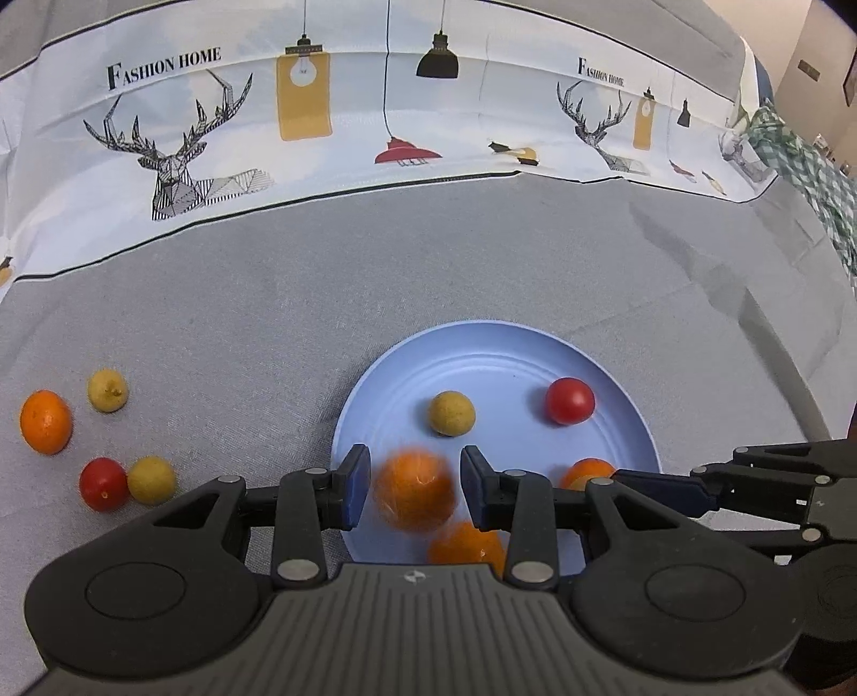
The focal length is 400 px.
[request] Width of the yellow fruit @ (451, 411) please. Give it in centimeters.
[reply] about 2.7 cm
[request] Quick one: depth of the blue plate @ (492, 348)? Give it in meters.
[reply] about 0.260 m
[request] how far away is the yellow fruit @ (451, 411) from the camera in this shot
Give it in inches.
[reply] about 8.7 in
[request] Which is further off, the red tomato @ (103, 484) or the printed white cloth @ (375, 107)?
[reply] the printed white cloth
